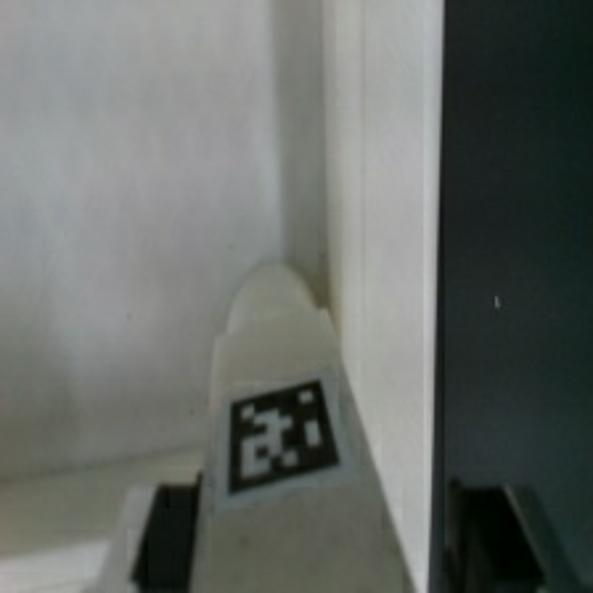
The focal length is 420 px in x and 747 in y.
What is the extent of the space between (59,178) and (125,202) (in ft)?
0.064

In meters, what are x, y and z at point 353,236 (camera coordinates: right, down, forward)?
(0.014, -0.008, 0.112)

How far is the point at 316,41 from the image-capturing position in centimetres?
12.8

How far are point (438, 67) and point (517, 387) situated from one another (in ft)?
0.288

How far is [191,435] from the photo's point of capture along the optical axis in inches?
5.75

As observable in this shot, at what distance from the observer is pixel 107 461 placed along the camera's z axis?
0.145m

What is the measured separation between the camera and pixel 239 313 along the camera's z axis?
0.435ft

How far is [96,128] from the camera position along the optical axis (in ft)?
0.415

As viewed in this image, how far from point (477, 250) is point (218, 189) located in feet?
0.296

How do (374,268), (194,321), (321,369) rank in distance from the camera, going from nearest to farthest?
(321,369), (374,268), (194,321)

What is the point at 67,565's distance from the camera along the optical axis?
0.408 ft

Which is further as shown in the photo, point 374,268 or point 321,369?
point 374,268

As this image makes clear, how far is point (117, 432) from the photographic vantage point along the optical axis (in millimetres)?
143

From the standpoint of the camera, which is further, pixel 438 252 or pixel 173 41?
pixel 438 252

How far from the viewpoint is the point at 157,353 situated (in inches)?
5.51

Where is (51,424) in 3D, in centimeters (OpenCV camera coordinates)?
(-8.3, 2.5, 14.1)

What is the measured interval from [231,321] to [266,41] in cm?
5.0

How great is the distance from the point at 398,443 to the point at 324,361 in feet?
0.165

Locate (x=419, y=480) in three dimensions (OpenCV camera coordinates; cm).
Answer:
(3.6, 3.2, 12.7)

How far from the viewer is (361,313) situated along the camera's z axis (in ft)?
0.380

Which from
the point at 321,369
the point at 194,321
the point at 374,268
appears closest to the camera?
the point at 321,369

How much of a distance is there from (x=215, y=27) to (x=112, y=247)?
0.051 meters

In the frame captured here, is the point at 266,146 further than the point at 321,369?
Yes
